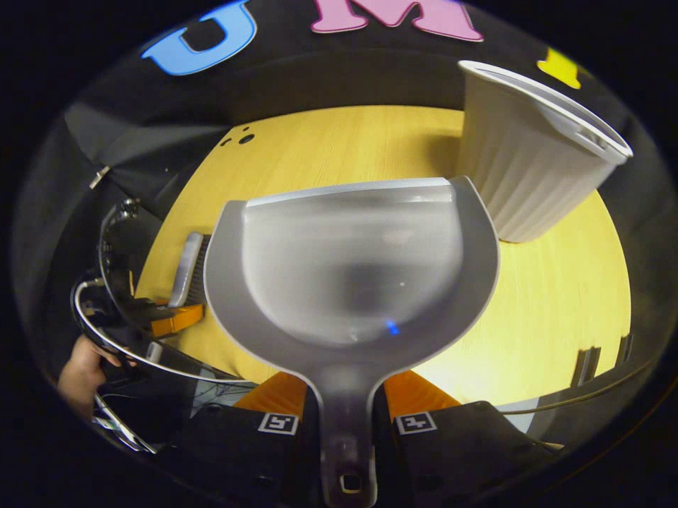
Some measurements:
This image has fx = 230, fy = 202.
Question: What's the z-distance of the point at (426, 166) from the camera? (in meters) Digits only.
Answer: 0.357

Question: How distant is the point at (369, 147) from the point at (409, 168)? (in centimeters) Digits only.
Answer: 10.9

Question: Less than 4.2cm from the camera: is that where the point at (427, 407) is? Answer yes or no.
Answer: no

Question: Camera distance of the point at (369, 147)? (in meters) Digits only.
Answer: 0.409

